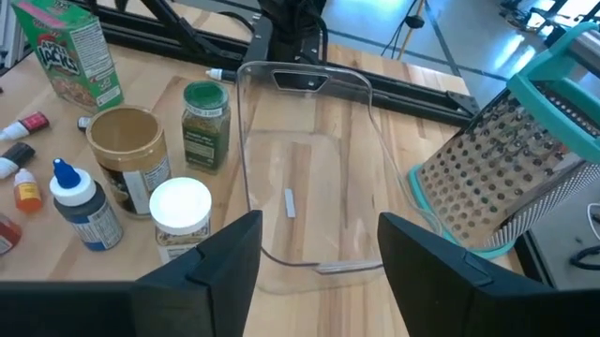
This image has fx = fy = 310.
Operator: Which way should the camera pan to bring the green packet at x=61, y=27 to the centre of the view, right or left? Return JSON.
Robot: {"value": "left"}
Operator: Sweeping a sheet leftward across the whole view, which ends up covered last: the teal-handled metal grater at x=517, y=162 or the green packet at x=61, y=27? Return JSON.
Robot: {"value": "the green packet"}
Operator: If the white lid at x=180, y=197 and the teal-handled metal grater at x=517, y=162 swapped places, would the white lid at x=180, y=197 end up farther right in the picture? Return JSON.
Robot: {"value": "yes"}
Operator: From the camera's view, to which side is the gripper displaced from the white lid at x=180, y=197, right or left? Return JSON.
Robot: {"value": "right"}
